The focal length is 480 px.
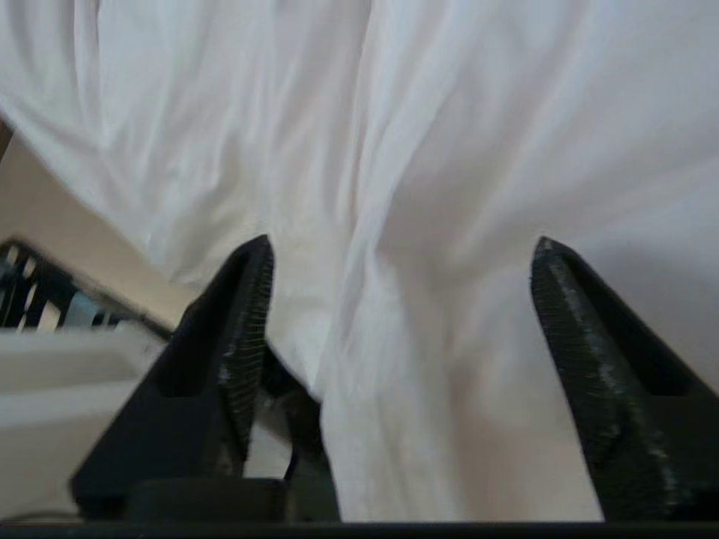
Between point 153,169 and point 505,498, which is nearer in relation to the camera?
point 505,498

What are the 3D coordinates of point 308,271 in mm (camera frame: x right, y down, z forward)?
(-38, 1, 357)

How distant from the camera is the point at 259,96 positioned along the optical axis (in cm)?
35.2

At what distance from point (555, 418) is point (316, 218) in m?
0.20

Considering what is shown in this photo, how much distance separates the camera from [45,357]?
1.296ft

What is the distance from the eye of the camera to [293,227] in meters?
0.35

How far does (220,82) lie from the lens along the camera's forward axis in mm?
380

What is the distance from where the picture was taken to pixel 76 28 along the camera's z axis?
1.513 ft

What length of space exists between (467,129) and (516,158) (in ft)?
0.11

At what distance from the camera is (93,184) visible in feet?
1.69

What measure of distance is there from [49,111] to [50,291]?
22.3cm

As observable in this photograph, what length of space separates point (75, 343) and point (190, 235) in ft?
0.45

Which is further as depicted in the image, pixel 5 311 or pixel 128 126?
pixel 5 311

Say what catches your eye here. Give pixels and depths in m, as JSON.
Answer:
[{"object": "duvet", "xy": [483, 150], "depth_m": 0.255}]

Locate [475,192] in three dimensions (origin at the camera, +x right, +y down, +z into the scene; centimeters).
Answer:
(6.1, -4.1, 25.8)

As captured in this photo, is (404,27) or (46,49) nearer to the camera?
(404,27)

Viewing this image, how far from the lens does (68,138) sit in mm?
499

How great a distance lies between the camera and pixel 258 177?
370 mm
